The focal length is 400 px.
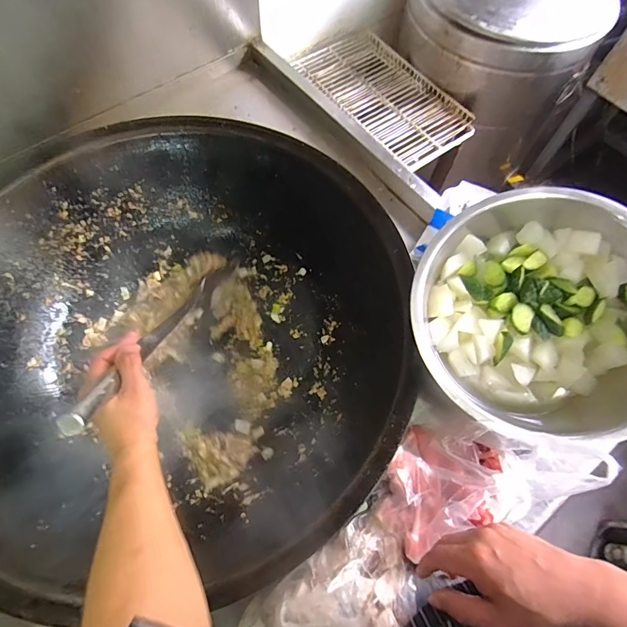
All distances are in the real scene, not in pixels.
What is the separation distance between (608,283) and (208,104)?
877mm

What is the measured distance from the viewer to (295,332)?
0.88 metres

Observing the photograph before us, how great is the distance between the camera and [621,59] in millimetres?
1131

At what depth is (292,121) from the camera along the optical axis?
0.94 meters

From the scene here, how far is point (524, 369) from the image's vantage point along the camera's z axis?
24.88 inches

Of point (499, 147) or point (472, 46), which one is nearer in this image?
point (472, 46)

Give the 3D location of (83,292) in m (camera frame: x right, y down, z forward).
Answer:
(-0.493, -0.046, 0.860)

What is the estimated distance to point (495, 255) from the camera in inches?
25.93

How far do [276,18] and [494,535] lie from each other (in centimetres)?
172.0

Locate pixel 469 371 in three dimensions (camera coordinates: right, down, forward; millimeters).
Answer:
(252, 94, 650)

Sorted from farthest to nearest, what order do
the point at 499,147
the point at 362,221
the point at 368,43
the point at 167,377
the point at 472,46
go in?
the point at 499,147, the point at 368,43, the point at 472,46, the point at 167,377, the point at 362,221

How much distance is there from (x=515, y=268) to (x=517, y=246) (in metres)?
0.04

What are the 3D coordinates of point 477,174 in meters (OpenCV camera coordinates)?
(0.583, -0.494, 1.423)

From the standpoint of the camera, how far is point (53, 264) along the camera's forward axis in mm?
816

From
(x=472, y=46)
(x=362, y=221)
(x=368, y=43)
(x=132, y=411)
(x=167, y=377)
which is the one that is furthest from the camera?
(x=368, y=43)

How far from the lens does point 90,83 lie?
0.94 metres

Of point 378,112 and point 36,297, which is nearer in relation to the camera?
point 36,297

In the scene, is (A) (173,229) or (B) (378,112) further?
(B) (378,112)

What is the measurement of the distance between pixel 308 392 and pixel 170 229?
0.49 meters

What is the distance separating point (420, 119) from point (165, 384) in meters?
0.95

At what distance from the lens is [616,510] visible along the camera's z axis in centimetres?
127.1

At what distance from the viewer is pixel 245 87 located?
0.94 m

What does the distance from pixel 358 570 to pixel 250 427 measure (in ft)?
1.20
